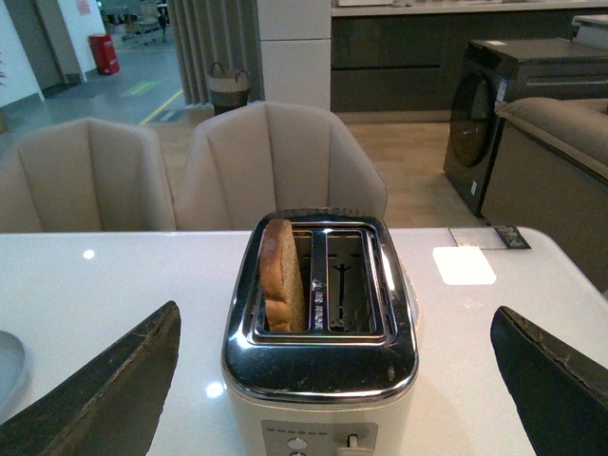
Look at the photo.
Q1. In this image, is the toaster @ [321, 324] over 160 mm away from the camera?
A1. yep

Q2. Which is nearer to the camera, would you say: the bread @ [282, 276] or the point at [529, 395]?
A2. the point at [529, 395]

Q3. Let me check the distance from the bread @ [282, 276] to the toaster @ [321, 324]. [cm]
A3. around 5.0 cm

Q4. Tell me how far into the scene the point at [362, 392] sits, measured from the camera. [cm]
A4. around 25.5 cm

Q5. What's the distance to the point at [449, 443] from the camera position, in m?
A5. around 0.409 m

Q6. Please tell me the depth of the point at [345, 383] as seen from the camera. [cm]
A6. around 25.9 cm

